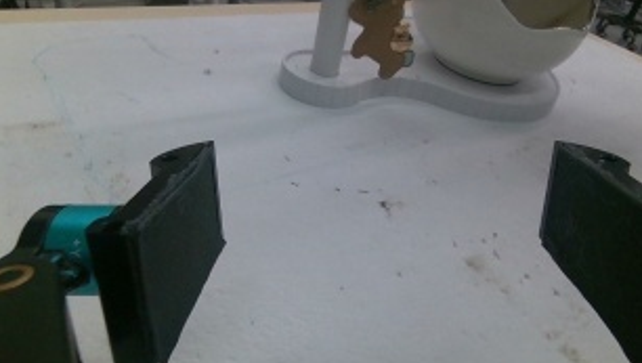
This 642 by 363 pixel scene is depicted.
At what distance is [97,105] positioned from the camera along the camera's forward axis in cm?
25.6

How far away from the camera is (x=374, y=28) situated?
28.7 centimetres

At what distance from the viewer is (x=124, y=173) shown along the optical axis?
218 mm

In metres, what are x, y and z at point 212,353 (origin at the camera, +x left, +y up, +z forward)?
(0.036, -0.058, 0.157)

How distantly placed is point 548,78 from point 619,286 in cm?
35.6

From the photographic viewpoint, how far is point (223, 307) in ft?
0.562

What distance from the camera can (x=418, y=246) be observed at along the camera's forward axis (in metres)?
0.214

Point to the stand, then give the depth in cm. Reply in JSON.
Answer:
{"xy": [422, 89], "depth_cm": 32.9}

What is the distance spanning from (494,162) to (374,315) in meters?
0.153

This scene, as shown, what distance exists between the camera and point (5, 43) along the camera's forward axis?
0.954ft

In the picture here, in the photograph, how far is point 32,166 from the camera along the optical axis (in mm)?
211

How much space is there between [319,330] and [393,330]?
1.13 inches

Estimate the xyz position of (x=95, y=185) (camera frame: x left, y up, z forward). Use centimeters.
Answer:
(10.1, -0.2, 20.8)

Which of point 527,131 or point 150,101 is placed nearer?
point 150,101

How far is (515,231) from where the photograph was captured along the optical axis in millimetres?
235

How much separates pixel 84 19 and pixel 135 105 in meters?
0.127

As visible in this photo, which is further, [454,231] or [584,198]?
[454,231]

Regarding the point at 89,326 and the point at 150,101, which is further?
the point at 150,101
